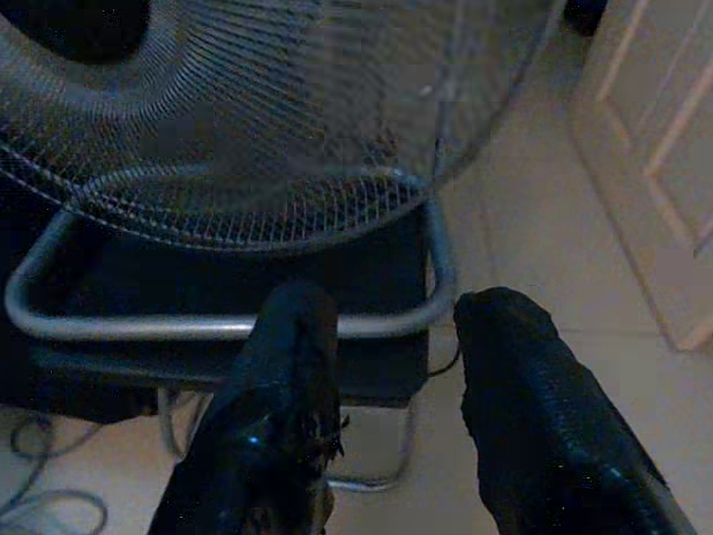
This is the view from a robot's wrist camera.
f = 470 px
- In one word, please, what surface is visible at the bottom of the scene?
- Floor
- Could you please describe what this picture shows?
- Two dark gripper fingers reach towards a large fan with a wire guard and a curved metal tube frame, above a pale tiled floor beside a panelled door.
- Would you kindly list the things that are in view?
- A fan, a metal tube frame, a dark flat-topped object, cables, a panelled door, a tiled floor and two dark gripper fingers.
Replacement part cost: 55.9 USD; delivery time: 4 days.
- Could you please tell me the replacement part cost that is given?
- The replacement part cost is 55.9 USD.
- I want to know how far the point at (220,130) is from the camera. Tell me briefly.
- From the viewpoint of this photo, the point at (220,130) is 0.279 meters away.
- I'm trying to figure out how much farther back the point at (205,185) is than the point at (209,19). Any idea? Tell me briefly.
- The difference in camera distance, the point at (205,185) minus the point at (209,19), is 0.073 meters.
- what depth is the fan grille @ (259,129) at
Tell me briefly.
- The estimated depth of the fan grille @ (259,129) from the camera is 0.268 meters.
